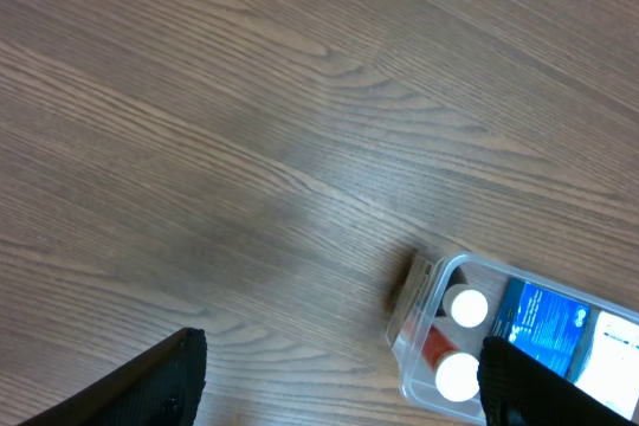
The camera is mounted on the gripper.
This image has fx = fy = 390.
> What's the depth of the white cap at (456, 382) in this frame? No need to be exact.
About 11 in.
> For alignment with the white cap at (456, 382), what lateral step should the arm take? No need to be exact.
Right 3 in.
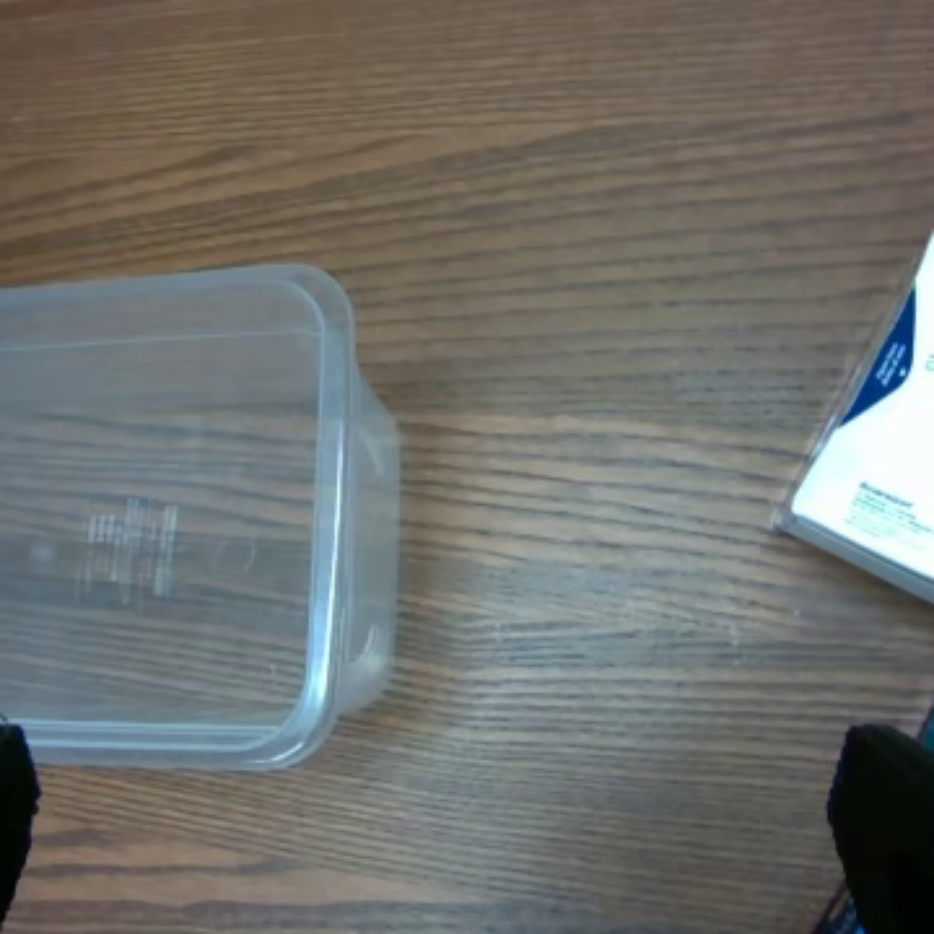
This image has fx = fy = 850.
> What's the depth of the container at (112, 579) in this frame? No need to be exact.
About 13 in.
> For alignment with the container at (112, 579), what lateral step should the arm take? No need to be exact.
Left 5 in.
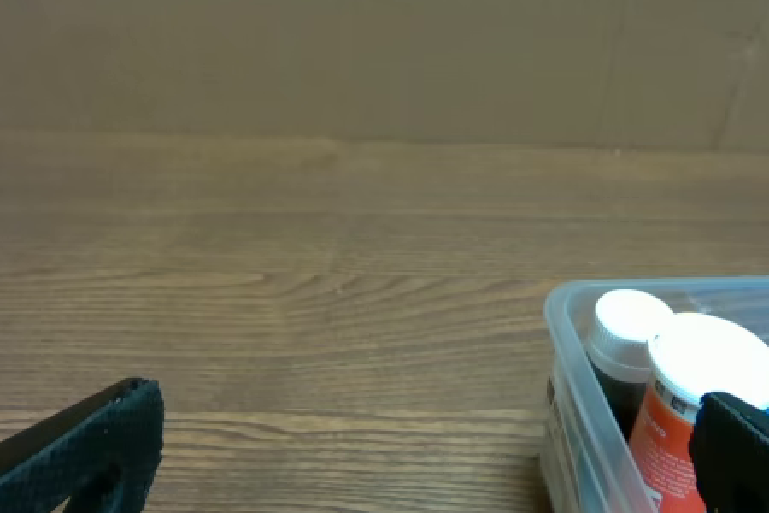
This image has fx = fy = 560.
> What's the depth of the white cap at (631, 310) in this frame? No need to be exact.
About 8 in.
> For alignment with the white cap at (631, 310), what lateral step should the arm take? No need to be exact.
Right 3 in.
